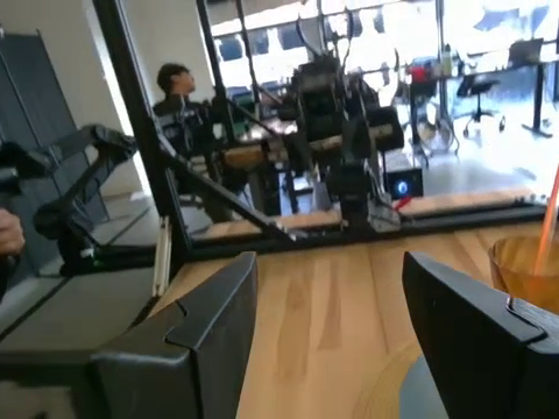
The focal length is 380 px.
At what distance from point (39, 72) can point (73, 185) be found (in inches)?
138.18

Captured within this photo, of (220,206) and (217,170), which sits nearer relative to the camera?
(220,206)

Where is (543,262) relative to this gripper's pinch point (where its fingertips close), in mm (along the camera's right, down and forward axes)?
(276, 41, 291)

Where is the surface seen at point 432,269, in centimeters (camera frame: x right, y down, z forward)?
(3.7, 1.4, 8.8)

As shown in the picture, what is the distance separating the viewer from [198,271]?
0.746 m

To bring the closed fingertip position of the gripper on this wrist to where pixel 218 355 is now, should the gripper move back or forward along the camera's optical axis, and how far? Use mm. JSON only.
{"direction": "back", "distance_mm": 38}

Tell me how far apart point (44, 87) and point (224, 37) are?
1.760 meters

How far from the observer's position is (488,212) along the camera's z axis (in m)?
0.706

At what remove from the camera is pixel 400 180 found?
7.232 ft

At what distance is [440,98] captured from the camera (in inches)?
154.41

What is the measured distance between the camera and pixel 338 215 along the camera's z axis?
82.6 cm

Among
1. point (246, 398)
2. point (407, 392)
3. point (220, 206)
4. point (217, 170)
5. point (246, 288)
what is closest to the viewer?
point (246, 288)

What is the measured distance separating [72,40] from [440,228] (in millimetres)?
4084

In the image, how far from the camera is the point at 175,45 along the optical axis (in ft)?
12.301

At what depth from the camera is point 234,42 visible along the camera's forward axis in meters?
3.482

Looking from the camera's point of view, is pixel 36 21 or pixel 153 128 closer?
pixel 153 128

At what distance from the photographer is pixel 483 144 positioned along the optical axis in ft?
12.709

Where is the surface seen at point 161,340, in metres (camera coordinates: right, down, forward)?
(-0.019, 0.021, 0.062)

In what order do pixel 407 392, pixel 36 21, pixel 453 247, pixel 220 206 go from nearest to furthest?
pixel 407 392
pixel 453 247
pixel 220 206
pixel 36 21

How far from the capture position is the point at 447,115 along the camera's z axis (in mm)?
3963

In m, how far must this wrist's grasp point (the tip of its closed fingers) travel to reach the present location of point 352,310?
0.465

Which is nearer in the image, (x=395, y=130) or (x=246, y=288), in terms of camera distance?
(x=246, y=288)

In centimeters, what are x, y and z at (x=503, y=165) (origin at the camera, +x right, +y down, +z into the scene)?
(198.6, -38.7, 320.2)

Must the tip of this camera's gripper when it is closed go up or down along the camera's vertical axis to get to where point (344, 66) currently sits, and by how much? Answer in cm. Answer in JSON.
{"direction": "up", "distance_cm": 22.8}

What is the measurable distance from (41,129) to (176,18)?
1.626 meters

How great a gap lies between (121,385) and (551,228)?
1.594 ft

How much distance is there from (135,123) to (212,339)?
0.695 metres
